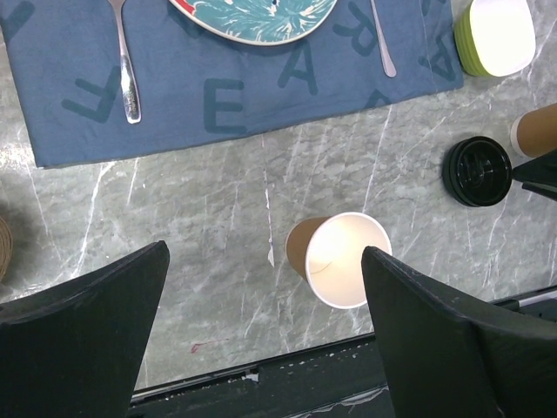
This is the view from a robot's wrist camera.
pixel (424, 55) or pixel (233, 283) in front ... Pixel (233, 283).
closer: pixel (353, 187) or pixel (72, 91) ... Pixel (72, 91).
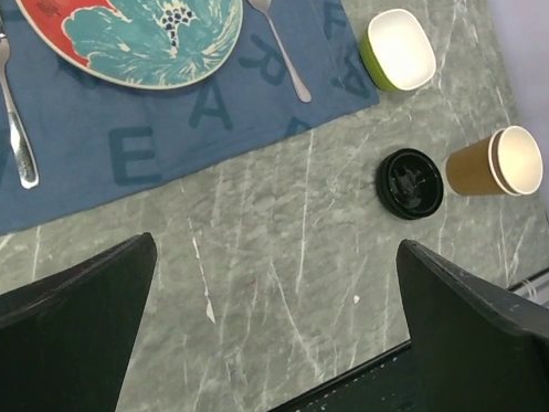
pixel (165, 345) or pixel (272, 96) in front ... Pixel (165, 345).
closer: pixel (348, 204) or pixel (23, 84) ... Pixel (23, 84).
